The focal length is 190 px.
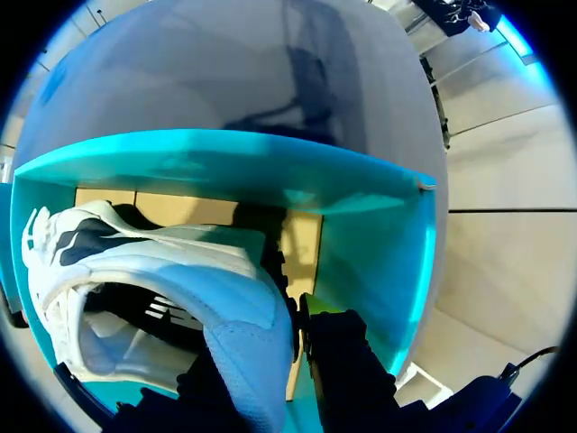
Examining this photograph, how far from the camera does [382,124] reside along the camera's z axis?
217 mm

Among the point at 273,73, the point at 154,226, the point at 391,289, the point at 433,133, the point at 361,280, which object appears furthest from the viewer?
the point at 433,133

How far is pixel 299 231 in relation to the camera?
19.4cm

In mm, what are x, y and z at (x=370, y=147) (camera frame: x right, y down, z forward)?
(105, -93, 213)

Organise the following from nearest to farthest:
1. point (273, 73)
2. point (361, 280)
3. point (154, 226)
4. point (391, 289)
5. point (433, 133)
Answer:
point (391, 289)
point (361, 280)
point (154, 226)
point (273, 73)
point (433, 133)

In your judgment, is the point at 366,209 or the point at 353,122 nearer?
the point at 366,209

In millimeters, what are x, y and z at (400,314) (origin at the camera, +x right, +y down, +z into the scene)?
(52, 43, 69)

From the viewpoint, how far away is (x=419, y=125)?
0.753 ft

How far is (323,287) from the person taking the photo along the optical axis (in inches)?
6.88

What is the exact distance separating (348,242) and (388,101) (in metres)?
0.242

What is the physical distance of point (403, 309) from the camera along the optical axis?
0.223 ft

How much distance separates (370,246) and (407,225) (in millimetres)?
33

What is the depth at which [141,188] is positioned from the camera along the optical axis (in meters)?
0.142

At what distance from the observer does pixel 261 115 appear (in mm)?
192

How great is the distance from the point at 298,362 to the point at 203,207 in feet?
0.713

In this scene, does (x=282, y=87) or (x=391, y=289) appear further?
(x=282, y=87)

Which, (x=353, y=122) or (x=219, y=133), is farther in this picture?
(x=353, y=122)

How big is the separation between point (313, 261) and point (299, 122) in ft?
0.513

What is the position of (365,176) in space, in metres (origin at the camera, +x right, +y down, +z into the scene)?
(0.028, -0.016, 0.063)

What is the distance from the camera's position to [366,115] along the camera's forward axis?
213mm

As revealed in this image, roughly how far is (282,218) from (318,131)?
11.0 centimetres

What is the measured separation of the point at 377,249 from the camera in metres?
0.097

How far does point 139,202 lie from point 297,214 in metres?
0.180
